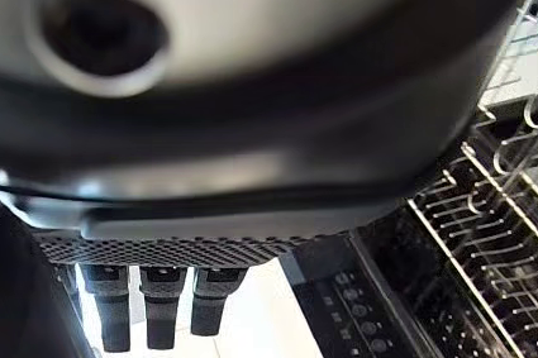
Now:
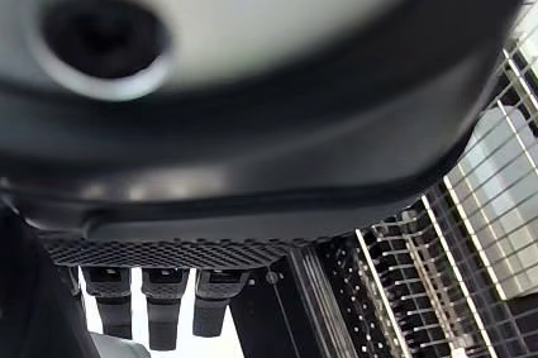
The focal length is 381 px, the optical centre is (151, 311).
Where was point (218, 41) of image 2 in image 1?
moved
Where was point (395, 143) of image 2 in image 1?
on the gripper
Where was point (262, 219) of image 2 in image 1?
on the gripper
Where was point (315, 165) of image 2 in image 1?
on the gripper
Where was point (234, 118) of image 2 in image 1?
on the gripper
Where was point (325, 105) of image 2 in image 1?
on the gripper
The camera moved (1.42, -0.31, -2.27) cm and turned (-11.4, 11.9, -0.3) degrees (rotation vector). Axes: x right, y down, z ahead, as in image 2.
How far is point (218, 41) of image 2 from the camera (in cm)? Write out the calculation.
Same point in image 1: it moved, so can't triangulate
Depth ≈ 4.0 cm
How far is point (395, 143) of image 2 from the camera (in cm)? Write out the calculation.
Same point in image 1: it moves with the camera, so can't triangulate
Depth ≈ 5.1 cm
